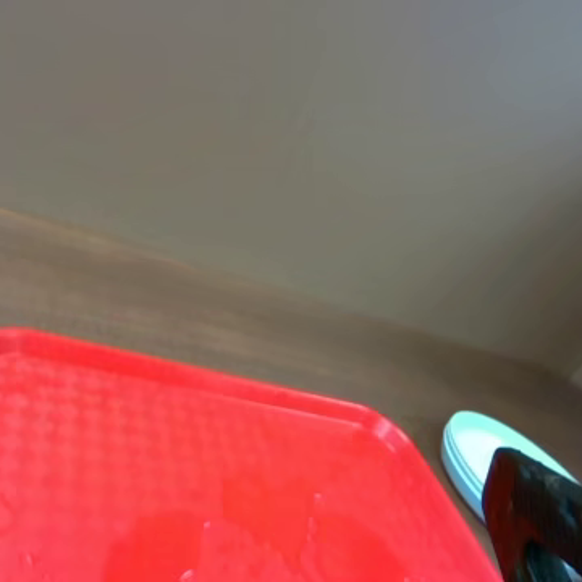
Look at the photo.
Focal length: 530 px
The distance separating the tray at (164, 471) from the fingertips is 28.0 cm.
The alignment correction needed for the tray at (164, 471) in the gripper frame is 4.1 cm left and 19.5 cm down.
